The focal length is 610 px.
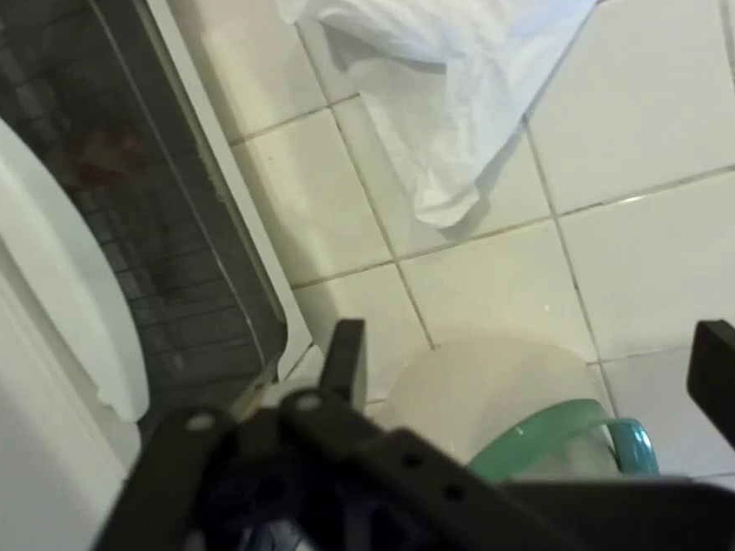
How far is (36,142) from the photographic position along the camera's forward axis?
15.48 inches

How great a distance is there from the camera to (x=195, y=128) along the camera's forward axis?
1.232ft

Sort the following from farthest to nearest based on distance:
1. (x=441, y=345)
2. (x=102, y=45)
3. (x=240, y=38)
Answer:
(x=441, y=345)
(x=240, y=38)
(x=102, y=45)

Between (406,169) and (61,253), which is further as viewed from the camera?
(406,169)

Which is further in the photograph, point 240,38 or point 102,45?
point 240,38

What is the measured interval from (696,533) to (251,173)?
378 mm

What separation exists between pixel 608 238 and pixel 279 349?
22.1 centimetres

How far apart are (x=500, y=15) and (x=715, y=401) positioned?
241 millimetres

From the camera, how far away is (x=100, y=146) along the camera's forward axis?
1.176ft

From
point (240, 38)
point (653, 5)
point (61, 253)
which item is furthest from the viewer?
point (240, 38)

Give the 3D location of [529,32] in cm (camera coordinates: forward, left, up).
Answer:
(32.0, -8.7, 13.0)

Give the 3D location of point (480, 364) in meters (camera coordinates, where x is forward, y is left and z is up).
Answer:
(0.394, -0.074, -0.058)

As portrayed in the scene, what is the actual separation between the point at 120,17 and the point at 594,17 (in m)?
0.26

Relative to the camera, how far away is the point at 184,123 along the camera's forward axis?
0.37 m

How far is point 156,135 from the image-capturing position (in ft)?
1.17

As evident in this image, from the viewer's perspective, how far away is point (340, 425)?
0.11m

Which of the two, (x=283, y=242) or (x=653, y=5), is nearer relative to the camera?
(x=653, y=5)

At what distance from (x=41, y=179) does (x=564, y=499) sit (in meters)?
0.22

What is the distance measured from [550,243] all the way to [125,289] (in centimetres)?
28.5

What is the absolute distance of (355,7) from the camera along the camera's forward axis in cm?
31.0

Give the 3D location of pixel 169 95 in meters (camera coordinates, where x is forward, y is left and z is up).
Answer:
(0.364, 0.114, 0.105)

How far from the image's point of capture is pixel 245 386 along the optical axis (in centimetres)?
38.4

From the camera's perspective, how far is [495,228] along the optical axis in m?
0.39
